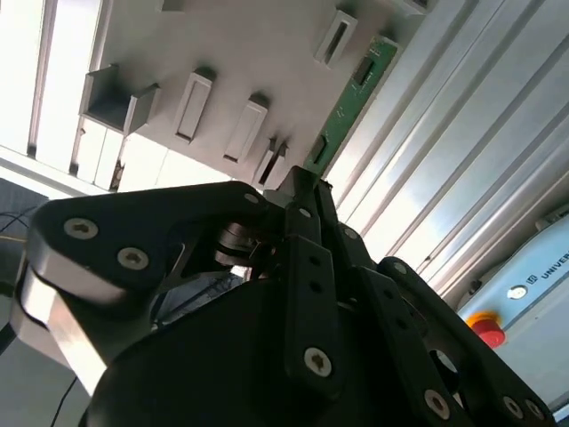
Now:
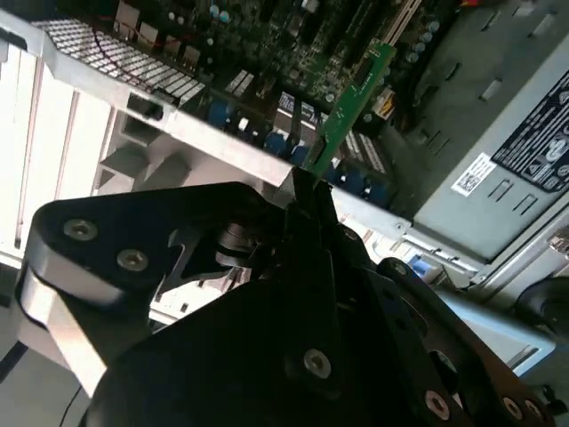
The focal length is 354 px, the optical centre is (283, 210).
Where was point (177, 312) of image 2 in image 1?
hidden
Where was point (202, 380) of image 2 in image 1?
on the gripper
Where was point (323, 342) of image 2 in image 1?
on the gripper
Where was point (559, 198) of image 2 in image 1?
out of view
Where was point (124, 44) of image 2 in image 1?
out of view
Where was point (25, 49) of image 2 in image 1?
out of view
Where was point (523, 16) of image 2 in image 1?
out of view
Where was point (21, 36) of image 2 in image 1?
out of view
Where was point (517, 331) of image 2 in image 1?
out of view
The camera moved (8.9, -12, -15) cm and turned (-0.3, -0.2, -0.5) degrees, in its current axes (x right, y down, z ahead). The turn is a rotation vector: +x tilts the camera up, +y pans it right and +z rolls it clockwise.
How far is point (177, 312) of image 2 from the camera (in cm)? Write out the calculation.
Match in image 1: hidden, so can't triangulate
Depth by eye ≈ 52.1 cm
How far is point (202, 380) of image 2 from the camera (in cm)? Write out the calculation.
Match in image 1: it moves with the camera, so can't triangulate
Depth by eye ≈ 6.0 cm
